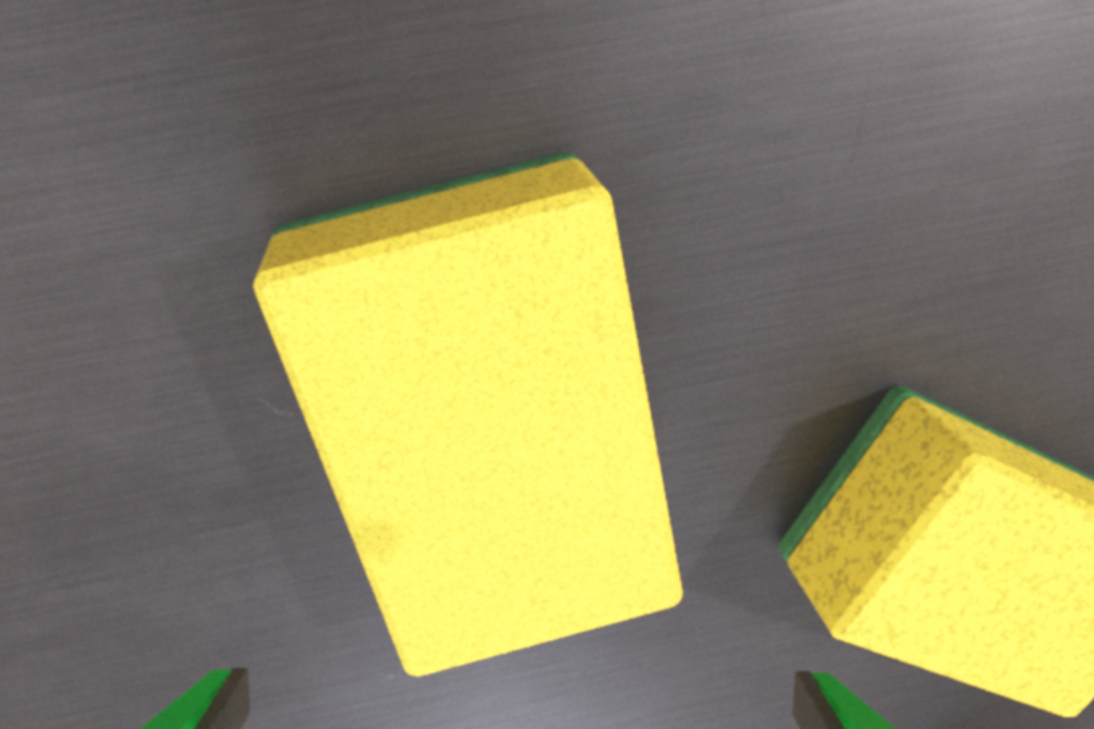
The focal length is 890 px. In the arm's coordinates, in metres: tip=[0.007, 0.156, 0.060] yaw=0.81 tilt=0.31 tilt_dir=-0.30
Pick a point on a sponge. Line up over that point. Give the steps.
Sponge: at (480, 407)
Where the gripper would land: (479, 450)
Gap right in the image ≈ 0.000 m
Gap up in the image ≈ 0.011 m
Image right, in the arm's axes = (cos(yaw), sin(yaw)) = (cos(0.81), sin(0.81)) = (0.689, 0.724)
Image up, in the arm's axes = (-sin(yaw), cos(yaw)) = (-0.724, 0.689)
Move = gap right * image right + gap up * image up = 0.000 * (0.689, 0.724) + 0.011 * (-0.724, 0.689) = (-0.008, 0.008) m
Goal = tip + move = (0.007, 0.156) + (-0.008, 0.008) = (-0.001, 0.164) m
Length of the move = sqrt((-0.008)^2 + 0.008^2) = 0.011 m
Lined up to begin with (within 0.02 m)? 0.011 < 0.02, so yes
